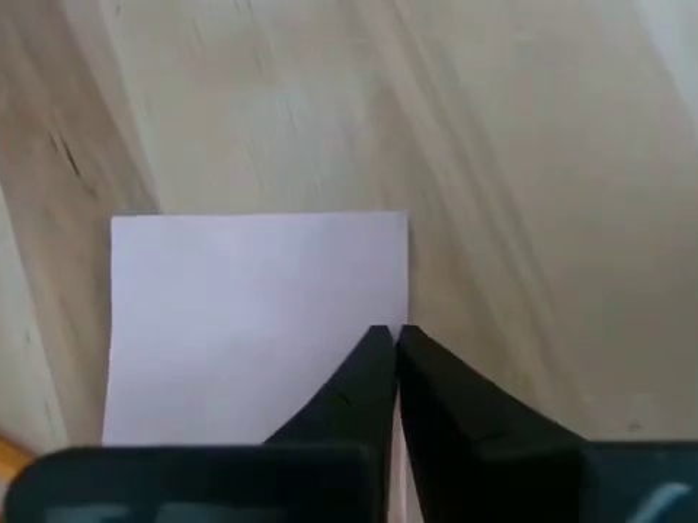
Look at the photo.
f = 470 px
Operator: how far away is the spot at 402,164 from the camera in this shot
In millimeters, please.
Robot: 113 mm
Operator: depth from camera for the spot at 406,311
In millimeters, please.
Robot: 110 mm
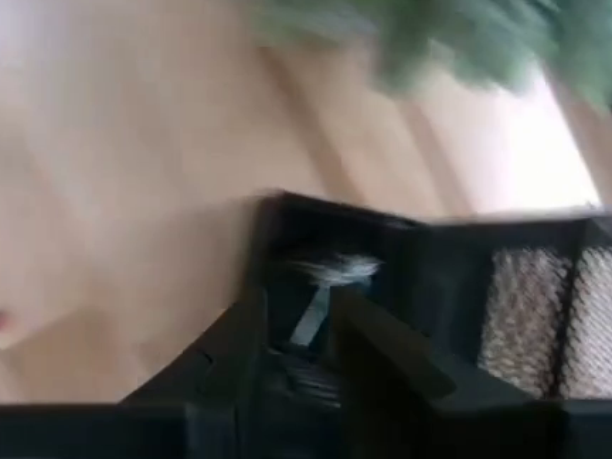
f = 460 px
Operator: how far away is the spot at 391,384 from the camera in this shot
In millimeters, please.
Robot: 70 mm
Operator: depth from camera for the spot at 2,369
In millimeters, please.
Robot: 145 mm
